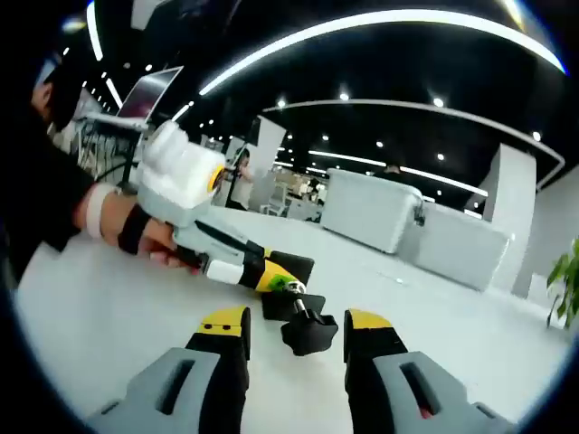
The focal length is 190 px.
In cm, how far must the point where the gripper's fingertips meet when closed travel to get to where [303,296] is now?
2.2

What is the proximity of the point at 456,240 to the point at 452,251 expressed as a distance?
0.142 feet

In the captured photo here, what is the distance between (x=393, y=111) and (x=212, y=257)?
3.698 metres

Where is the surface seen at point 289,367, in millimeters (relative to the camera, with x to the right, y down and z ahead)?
(-6, 102, 100)

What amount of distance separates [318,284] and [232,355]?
211mm

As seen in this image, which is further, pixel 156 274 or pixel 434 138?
pixel 434 138

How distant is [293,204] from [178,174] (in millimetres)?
3040

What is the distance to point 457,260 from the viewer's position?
478 mm

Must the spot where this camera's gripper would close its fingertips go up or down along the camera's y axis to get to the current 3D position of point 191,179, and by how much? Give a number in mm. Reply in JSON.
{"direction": "up", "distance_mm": 83}

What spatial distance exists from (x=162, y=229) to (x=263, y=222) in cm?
43.2

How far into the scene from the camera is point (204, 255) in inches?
5.70

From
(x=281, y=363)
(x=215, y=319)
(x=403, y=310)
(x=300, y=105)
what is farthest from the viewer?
(x=300, y=105)

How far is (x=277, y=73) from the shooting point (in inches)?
104.86

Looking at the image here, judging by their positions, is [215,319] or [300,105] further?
[300,105]

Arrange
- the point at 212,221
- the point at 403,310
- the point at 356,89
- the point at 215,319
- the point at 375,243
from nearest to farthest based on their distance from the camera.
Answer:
the point at 215,319 < the point at 212,221 < the point at 403,310 < the point at 375,243 < the point at 356,89

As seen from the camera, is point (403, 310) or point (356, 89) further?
point (356, 89)

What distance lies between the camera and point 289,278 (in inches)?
6.78

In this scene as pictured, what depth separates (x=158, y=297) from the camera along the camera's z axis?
11.8 centimetres

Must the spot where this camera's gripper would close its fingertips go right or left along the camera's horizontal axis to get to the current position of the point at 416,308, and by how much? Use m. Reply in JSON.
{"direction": "right", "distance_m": 0.175}

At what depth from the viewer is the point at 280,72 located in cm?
262.6

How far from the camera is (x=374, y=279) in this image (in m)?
0.340

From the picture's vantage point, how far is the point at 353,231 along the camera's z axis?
76.7 cm

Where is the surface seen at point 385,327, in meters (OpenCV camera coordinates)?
(0.042, 0.052, 0.073)

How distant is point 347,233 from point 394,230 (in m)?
0.206

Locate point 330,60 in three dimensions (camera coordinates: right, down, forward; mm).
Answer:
(472, -2308, 2045)

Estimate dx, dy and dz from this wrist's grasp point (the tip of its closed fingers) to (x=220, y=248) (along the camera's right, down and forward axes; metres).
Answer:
(-0.076, -0.030, 0.020)

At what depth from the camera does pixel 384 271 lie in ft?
1.363
